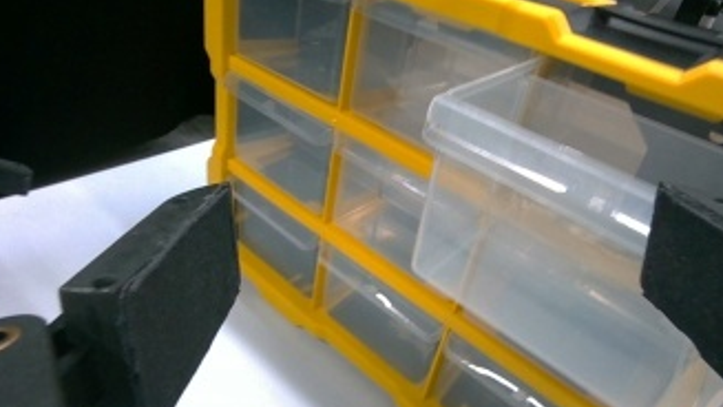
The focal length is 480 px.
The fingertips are 28.8 centimetres off the table.
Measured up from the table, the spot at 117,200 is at 0.0 centimetres.
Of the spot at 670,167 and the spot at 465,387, the spot at 670,167 is higher.
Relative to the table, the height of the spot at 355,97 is 22.7 centimetres.
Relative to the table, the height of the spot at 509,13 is 30.9 centimetres.
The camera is 34.9 centimetres above the table.
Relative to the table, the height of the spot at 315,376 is 0.0 centimetres.
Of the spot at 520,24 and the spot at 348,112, the spot at 520,24 is higher.
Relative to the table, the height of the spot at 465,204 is 25.5 centimetres.
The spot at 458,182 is 26.2 centimetres above the table.
